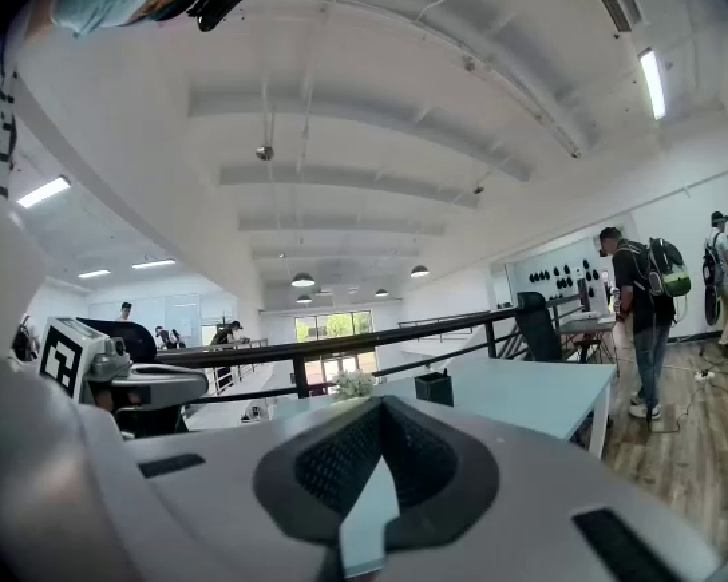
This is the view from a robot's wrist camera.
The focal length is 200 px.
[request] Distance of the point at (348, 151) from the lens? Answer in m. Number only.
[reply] 3.02
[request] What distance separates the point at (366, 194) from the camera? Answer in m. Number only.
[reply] 4.19
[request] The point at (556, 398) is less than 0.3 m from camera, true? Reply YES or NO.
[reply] NO
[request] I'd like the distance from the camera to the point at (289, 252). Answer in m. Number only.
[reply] 5.87
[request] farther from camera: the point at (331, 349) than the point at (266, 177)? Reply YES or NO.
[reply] NO
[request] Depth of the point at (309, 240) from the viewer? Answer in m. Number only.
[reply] 5.68
